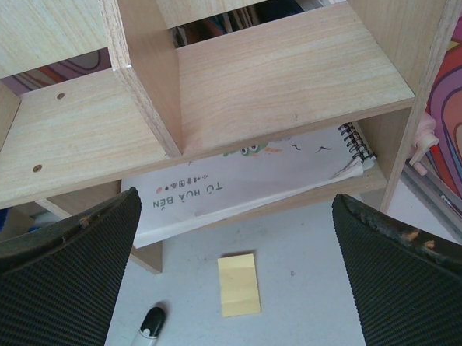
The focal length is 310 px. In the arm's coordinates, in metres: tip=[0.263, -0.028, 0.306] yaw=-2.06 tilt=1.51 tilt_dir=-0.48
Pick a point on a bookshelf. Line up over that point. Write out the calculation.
Bookshelf: at (360, 60)
Spot straight below the gripper: (291, 314)
Offset right in the image ≈ 0.094 m
Offset up in the image ≈ 0.149 m
Image right, in the arm's axes = (cos(yaw), sin(yaw)) = (cos(-2.06), sin(-2.06)) = (-0.470, -0.883)
Image up, in the arm's axes = (-sin(yaw), cos(yaw)) = (0.883, -0.470)
Move = offset right × image right + offset up × image up = 0.094 × (-0.470, -0.883) + 0.149 × (0.883, -0.470) = (0.087, -0.153) m
Goal = tip + move = (0.263, -0.028) + (0.087, -0.153) = (0.350, -0.181) m
Length of the move = √(0.087² + (-0.153)²) = 0.176 m
Lined up to begin with (within 0.02 m)? 0.176 ≥ 0.02, so no
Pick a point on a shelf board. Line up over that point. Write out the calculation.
Shelf board: at (310, 70)
Spot straight below the gripper: (291, 314)
Offset right in the image ≈ 0.052 m
Offset up in the image ≈ 0.147 m
Image right, in the arm's axes = (cos(yaw), sin(yaw)) = (cos(-2.06), sin(-2.06)) = (-0.470, -0.883)
Image up, in the arm's axes = (-sin(yaw), cos(yaw)) = (0.883, -0.470)
Move = offset right × image right + offset up × image up = 0.052 × (-0.470, -0.883) + 0.147 × (0.883, -0.470) = (0.105, -0.115) m
Goal = tip + move = (0.263, -0.028) + (0.105, -0.115) = (0.368, -0.143) m
Length of the move = √(0.105² + (-0.115)²) = 0.156 m
Lined up to begin with (within 0.02 m)? 0.156 ≥ 0.02, so no
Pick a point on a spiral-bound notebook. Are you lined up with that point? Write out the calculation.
Spiral-bound notebook: at (189, 196)
Spot straight below the gripper: (291, 314)
Offset right in the image ≈ -0.095 m
Offset up in the image ≈ 0.104 m
Image right, in the arm's axes = (cos(yaw), sin(yaw)) = (cos(-2.06), sin(-2.06)) = (-0.470, -0.883)
Image up, in the arm's axes = (-sin(yaw), cos(yaw)) = (0.883, -0.470)
Move = offset right × image right + offset up × image up = -0.095 × (-0.470, -0.883) + 0.104 × (0.883, -0.470) = (0.136, 0.035) m
Goal = tip + move = (0.263, -0.028) + (0.136, 0.035) = (0.399, 0.007) m
Length of the move = √(0.136² + 0.035²) = 0.140 m
Lined up (within 0.02 m)? 0.140 ≥ 0.02, so no
